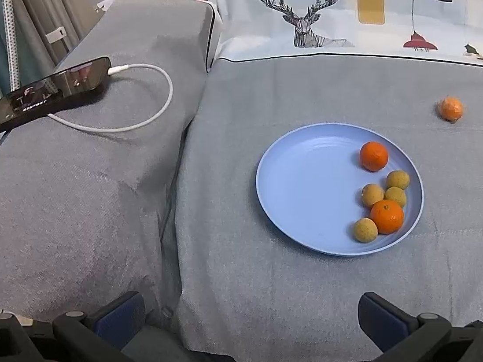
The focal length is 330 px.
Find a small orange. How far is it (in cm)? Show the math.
Pixel: (386, 212)
Edge pixels: (378, 201), (397, 231)
Apparent size = sqrt((397 - 378)**2 + (231 - 201)**2) = 36 px
Actual size ~ 3.7 cm
Depth = focal length * actual size / apparent size = 330 * 3.7 / 36 = 33.9 cm
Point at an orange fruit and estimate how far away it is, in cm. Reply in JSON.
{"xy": [374, 155], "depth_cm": 37.7}
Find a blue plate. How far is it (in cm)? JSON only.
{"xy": [310, 177], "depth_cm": 39.4}
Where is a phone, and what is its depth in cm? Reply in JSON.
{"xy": [70, 87], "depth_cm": 28.3}
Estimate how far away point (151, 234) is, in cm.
29.9
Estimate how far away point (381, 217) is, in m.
0.33
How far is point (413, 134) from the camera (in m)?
0.43
